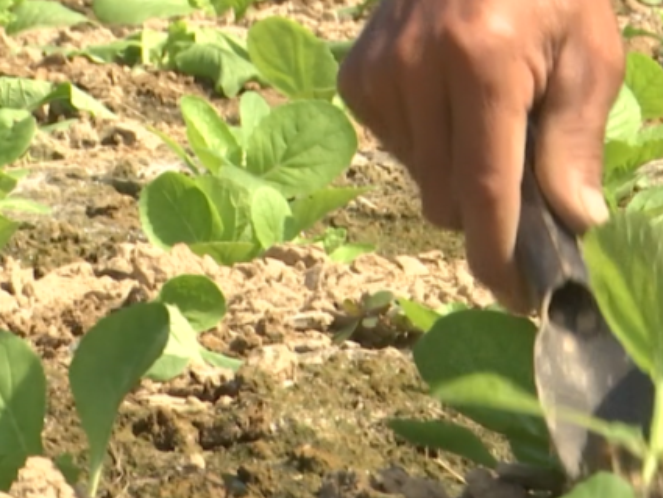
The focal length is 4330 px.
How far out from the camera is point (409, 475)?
3.51m

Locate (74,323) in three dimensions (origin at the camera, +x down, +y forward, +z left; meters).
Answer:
(0.07, 4.35, 0.26)

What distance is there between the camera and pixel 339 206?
4.95 m

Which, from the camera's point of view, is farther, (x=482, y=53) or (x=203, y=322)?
(x=203, y=322)

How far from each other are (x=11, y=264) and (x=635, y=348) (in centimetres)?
164

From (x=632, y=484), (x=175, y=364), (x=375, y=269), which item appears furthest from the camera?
(x=375, y=269)

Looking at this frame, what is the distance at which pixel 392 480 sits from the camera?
3.46 meters

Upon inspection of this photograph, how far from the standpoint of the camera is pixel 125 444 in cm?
376

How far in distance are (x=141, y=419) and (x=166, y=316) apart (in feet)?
1.12

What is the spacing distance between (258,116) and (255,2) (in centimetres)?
209

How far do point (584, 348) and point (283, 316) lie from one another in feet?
3.57

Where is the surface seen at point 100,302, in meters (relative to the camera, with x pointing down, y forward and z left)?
(0.05, 4.44, 0.24)

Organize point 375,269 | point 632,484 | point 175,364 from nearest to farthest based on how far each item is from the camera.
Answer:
1. point 632,484
2. point 175,364
3. point 375,269

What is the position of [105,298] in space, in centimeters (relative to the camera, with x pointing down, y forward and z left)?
(5, 445, 23)

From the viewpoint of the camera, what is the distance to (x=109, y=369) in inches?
138

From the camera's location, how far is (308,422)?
3.85m

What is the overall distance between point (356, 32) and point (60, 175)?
1.42 metres

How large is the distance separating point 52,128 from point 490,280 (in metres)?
2.62

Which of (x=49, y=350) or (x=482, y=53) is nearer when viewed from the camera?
(x=482, y=53)

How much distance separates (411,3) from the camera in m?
3.31

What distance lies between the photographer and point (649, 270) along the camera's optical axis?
3.09m

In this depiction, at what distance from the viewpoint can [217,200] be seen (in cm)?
473

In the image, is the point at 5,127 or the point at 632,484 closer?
the point at 632,484
